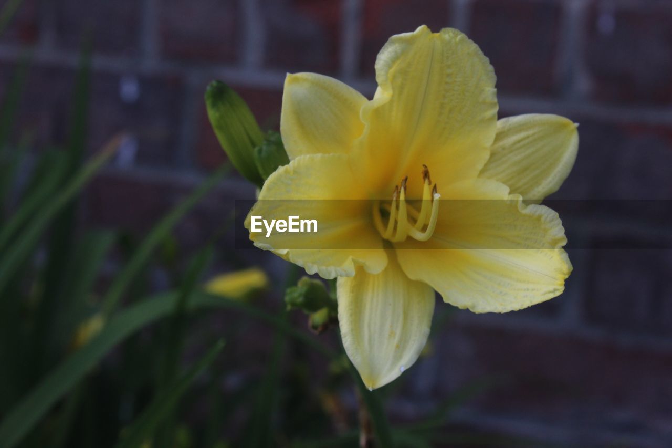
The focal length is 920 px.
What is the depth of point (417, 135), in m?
0.220
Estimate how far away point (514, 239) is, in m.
0.216
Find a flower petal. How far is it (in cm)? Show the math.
Pixel: (491, 250)
Endpoints: (395, 245), (567, 257)
Apparent size = √((567 - 395)² + (257 - 245)²) = 172 px
Real size ≈ 4.0 cm
Distance from the camera = focal length × real size / apparent size = 920 × 4.0 / 172 = 21.4 cm
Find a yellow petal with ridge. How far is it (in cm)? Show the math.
Pixel: (330, 213)
Endpoints: (273, 173), (377, 272)
Apparent size = √((377 - 273)² + (272 - 173)²) = 144 px
Real size ≈ 3.2 cm
Distance from the camera = focal length × real size / apparent size = 920 × 3.2 / 144 = 20.4 cm
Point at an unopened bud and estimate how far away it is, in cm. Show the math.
Pixel: (234, 127)
Endpoints: (213, 81), (258, 186)
Apparent size = √((258 - 213)² + (186 - 81)²) = 114 px
Real size ≈ 2.7 cm
Distance from the camera = focal length × real size / apparent size = 920 × 2.7 / 114 = 21.8 cm
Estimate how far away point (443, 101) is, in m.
0.214
